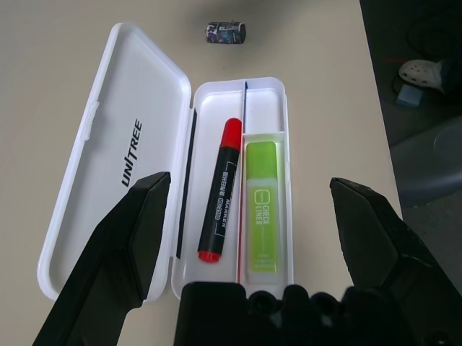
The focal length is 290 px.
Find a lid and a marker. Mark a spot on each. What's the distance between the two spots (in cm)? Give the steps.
Lid: pixel (260, 163), depth ≈ 23.6 cm
Marker: pixel (219, 205), depth ≈ 22.3 cm
Offset in the image plane ≈ 4.7 cm
Depth offset = 23.6 - 22.3 = 1.3 cm
Total distance = √(offset in the image plane² + depth offset²) = √(4.7² + 1.3²) = 4.9 cm
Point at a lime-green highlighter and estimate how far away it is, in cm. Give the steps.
Pixel: (262, 200)
Edges: (262, 142), (262, 282)
Apparent size = 282 - 142 = 140 px
Actual size ≈ 11.4 cm
Distance from the camera = focal length × actual size / apparent size = 290 × 11.4 / 140 = 23.6 cm
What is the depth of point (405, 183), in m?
0.40
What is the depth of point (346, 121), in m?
0.25
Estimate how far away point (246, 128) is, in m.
0.26
